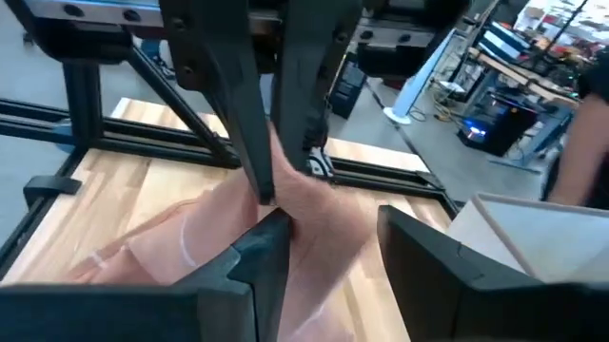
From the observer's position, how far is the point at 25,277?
1.086 feet

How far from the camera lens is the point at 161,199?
47.4 centimetres

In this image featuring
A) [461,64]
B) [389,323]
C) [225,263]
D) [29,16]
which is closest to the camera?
[225,263]

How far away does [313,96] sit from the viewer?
0.113 metres

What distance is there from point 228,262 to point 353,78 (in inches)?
98.58

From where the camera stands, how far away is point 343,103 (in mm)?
2518

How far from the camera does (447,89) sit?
348.7cm

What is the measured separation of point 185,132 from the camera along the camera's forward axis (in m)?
0.561

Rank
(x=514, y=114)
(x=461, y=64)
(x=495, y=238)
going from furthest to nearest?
(x=461, y=64) > (x=514, y=114) > (x=495, y=238)

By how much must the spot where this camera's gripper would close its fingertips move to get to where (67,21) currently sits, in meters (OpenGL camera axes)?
(-0.109, 0.081, -0.018)

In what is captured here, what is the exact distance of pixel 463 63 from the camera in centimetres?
347.3

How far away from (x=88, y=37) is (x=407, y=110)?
2.993 metres

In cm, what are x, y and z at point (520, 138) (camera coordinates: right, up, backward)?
(199.0, 31.0, -281.8)

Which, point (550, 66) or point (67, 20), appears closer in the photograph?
point (67, 20)

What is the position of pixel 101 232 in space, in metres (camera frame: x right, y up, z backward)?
(-0.265, -0.079, -0.400)

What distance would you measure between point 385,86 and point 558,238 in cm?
323.0

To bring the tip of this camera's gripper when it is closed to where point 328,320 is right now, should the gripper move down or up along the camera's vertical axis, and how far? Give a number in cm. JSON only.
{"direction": "down", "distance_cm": 17.8}

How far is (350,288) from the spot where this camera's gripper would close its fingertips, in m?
0.388

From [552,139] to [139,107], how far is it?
3.262 metres

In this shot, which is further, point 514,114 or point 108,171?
point 514,114

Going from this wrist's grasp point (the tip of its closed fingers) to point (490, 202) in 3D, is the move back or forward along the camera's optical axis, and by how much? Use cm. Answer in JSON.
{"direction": "forward", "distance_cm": 27.5}

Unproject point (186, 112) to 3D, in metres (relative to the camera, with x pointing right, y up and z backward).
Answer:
(-0.188, 0.094, -0.489)

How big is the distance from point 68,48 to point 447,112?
12.004ft

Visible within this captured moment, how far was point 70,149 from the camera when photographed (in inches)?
18.93

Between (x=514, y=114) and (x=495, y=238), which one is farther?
(x=514, y=114)

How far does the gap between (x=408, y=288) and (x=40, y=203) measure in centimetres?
49.1

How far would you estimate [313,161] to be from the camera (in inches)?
24.35
